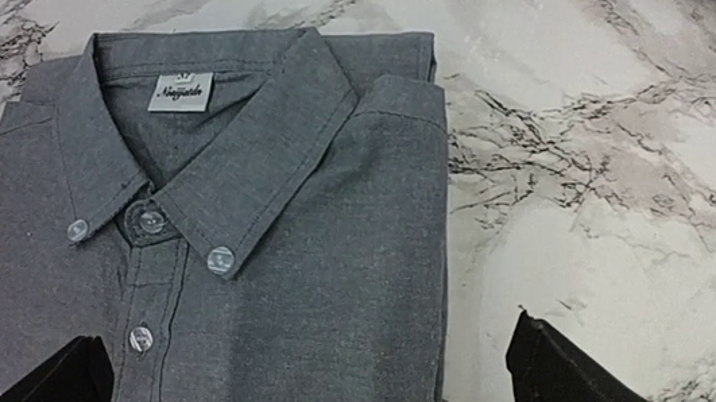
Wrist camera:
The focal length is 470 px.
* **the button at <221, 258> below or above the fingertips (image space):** Above.
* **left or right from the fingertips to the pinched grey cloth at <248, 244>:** Left.
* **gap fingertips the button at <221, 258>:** 9.7 centimetres.
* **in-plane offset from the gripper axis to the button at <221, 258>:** Left: 3.1 centimetres / down: 4.0 centimetres.
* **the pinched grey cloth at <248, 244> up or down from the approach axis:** Down.
